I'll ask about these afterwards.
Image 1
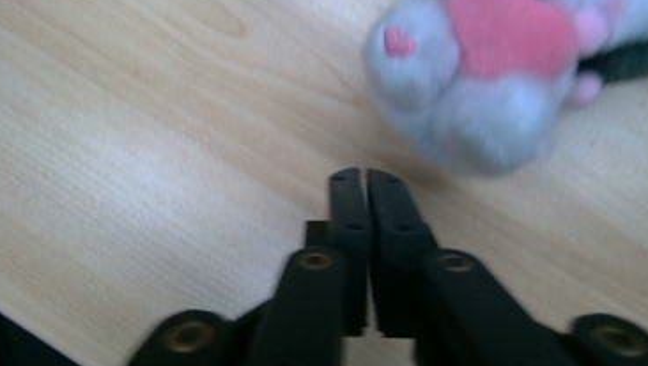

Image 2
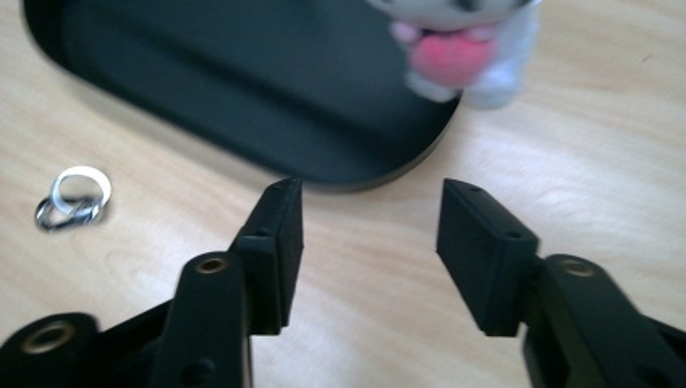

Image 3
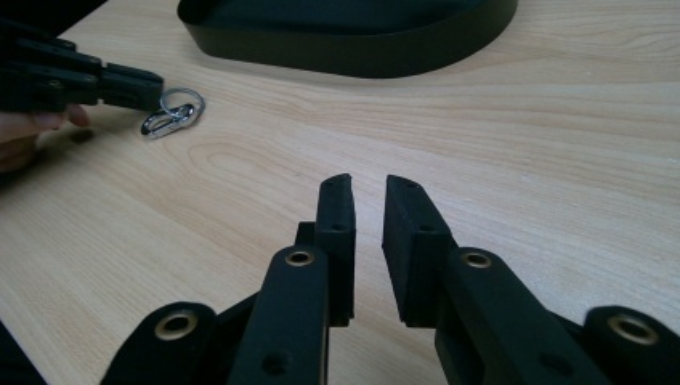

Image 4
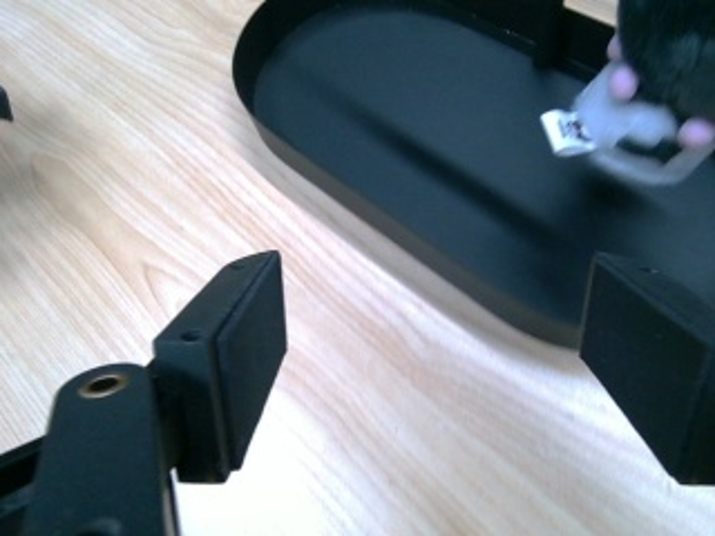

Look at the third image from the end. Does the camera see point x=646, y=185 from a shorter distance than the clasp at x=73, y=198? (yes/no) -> yes
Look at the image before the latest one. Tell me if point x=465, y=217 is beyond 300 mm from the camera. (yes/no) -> no
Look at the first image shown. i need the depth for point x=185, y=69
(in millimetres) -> 140 mm
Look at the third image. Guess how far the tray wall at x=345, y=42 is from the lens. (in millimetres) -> 211 mm
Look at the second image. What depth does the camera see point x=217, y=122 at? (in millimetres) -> 227 mm
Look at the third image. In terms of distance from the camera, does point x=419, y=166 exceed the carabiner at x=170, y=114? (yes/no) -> no
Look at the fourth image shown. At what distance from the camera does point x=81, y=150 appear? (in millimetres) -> 312 mm
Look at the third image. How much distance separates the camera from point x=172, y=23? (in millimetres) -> 381 mm
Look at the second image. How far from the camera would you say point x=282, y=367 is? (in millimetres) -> 197 mm
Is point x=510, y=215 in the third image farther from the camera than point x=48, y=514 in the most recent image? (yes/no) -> yes
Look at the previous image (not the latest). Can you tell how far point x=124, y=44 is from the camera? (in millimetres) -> 385 mm
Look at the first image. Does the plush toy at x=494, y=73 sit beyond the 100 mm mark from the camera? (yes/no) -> no
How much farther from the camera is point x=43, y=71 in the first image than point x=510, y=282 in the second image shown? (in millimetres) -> 69 mm
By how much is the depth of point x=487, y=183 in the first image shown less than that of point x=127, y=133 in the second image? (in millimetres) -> 105 mm
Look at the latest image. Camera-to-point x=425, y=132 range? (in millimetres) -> 266 mm
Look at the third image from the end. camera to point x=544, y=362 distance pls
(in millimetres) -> 65 mm
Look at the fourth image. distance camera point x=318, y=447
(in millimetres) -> 206 mm
